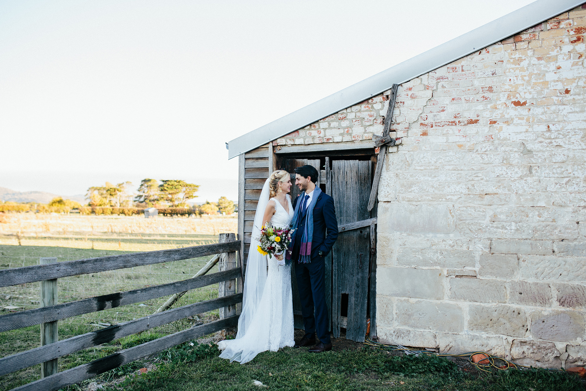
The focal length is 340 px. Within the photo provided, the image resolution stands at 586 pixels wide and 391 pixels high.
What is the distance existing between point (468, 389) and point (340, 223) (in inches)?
94.6

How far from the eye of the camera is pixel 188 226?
25.4m

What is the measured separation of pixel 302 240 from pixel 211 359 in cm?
174

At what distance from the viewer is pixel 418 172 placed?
429 cm

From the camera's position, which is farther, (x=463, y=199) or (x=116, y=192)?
(x=116, y=192)

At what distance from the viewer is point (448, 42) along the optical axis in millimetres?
4195

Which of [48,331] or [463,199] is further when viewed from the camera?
[463,199]

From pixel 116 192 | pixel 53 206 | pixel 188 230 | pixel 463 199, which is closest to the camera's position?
pixel 463 199

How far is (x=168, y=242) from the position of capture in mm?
16203

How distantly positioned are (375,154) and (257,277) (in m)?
2.34

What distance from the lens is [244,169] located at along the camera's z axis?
5.20 metres

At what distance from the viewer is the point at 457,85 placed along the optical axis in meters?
4.18

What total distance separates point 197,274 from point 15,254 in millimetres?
10463

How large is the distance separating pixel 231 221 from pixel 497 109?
28.0m

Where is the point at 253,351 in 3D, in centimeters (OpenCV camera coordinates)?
(-47, 189, 408)

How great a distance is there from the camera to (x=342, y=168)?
16.0 ft

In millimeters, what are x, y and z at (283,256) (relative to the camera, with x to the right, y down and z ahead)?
(-123, 788, 4359)

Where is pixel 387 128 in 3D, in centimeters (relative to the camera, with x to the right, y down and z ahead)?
(123, -87, 437)

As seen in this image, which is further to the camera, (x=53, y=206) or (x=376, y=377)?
(x=53, y=206)

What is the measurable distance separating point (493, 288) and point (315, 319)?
2152 millimetres

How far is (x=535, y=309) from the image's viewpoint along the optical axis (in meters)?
3.84

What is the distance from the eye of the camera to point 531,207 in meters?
3.89

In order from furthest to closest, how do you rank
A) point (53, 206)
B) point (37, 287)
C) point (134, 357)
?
point (53, 206) > point (37, 287) > point (134, 357)
